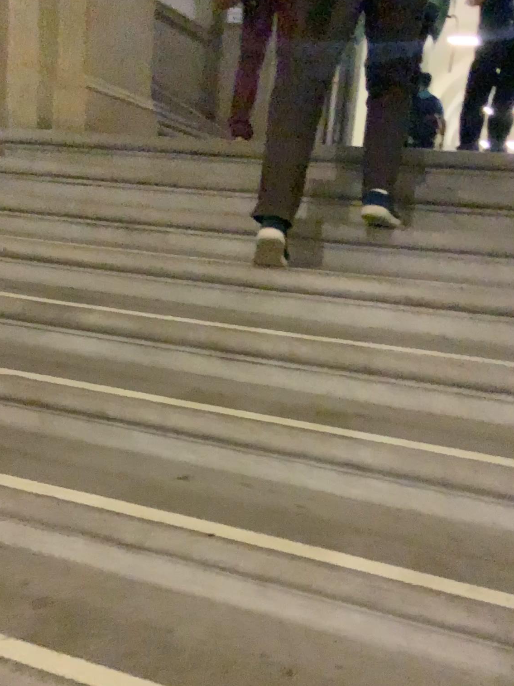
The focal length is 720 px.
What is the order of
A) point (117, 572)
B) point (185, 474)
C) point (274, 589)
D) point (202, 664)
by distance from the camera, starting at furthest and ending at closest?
1. point (185, 474)
2. point (117, 572)
3. point (274, 589)
4. point (202, 664)

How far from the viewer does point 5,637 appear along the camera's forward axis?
1.25 metres

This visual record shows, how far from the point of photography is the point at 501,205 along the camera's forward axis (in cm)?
252

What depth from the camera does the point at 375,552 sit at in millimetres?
1389

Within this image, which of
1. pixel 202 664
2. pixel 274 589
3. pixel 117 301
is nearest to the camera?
pixel 202 664

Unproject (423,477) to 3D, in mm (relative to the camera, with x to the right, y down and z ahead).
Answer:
(368, 298, 1594)

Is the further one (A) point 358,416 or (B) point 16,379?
(B) point 16,379

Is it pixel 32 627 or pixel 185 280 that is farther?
pixel 185 280

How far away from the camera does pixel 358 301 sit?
219 cm

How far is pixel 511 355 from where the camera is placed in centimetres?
190

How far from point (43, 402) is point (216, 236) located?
97cm

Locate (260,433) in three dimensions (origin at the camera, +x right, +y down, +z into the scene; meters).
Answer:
(0.01, 0.21, 1.67)

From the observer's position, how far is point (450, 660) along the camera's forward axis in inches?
51.1

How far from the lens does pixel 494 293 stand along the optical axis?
2118 mm

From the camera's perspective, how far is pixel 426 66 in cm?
369

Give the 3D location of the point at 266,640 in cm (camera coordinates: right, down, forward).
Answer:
(2, 55, 131)

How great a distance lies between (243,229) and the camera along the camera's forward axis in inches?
103

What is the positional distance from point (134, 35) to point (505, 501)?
3585 mm

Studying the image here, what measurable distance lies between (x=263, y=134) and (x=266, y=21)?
1.77 meters

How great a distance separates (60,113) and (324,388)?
2.46 meters

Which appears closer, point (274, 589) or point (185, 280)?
point (274, 589)

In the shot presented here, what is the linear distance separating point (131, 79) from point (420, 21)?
232 centimetres

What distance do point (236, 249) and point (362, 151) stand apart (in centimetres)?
54
